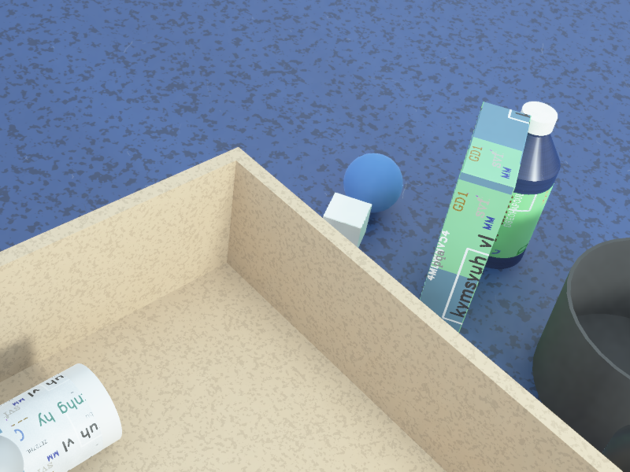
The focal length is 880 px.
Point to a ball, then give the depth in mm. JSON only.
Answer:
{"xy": [374, 181], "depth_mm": 811}

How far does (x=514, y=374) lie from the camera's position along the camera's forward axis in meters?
0.73

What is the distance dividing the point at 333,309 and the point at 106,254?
0.18 m

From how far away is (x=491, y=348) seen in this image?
0.75 meters

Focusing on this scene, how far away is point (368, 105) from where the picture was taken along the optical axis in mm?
980

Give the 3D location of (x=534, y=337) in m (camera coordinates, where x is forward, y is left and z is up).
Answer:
(0.763, -0.190, -0.089)

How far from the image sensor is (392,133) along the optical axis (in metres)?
0.95

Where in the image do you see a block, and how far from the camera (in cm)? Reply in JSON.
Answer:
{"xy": [348, 217], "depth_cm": 78.9}

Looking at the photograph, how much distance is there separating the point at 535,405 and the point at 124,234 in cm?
31.6

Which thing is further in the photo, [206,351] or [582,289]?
[582,289]

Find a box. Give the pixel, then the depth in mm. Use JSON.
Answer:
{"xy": [476, 212], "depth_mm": 638}

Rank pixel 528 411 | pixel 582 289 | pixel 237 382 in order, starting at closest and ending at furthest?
pixel 528 411, pixel 237 382, pixel 582 289

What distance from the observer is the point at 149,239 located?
26.67 inches

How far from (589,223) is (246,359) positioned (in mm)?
394

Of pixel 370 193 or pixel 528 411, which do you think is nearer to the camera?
pixel 528 411

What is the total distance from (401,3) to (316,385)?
63.6 centimetres

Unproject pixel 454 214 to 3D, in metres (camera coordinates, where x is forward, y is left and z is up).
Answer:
(0.646, -0.103, 0.016)

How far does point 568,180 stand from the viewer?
0.93 m

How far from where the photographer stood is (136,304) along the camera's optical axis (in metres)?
0.72

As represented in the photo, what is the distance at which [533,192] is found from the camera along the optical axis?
0.75 m
